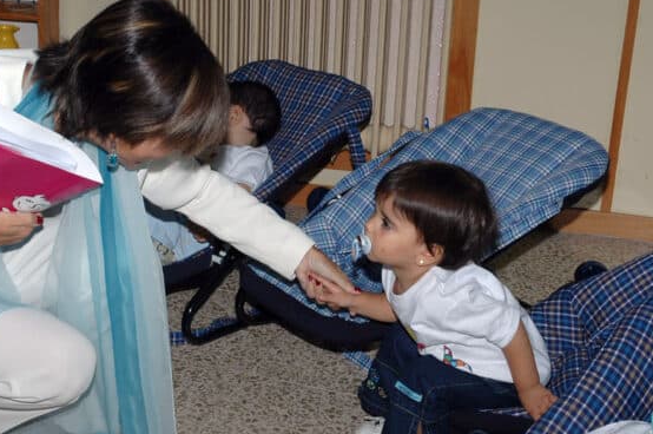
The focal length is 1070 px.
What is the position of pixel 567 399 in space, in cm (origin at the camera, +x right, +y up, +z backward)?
(42, -32, -191)

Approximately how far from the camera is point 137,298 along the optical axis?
2010 millimetres

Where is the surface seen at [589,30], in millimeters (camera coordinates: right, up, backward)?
(825, 586, -3411)

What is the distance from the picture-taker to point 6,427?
6.88ft

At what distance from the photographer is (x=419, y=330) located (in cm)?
209

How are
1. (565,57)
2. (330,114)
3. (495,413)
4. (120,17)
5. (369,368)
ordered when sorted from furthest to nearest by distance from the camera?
(565,57) → (330,114) → (369,368) → (495,413) → (120,17)

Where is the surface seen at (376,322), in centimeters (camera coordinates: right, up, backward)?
(11, -22, -229)

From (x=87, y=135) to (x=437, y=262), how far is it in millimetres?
713

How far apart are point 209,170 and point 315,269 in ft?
0.98

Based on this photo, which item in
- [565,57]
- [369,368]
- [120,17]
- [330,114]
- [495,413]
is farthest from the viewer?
[565,57]

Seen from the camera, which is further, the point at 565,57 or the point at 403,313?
the point at 565,57

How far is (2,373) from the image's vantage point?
1.94 metres

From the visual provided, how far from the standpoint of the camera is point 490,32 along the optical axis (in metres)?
3.47

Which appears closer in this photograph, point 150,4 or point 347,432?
point 150,4

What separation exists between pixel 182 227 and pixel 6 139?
1149mm

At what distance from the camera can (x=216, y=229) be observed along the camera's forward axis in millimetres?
2222

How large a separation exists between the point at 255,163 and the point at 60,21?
1143 mm

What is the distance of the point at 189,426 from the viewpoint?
2.44 m

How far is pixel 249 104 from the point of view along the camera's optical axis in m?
2.99

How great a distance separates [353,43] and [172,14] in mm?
1798

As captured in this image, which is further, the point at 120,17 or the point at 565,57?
the point at 565,57

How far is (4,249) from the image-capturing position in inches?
80.1

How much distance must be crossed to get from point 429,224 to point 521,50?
1603 mm
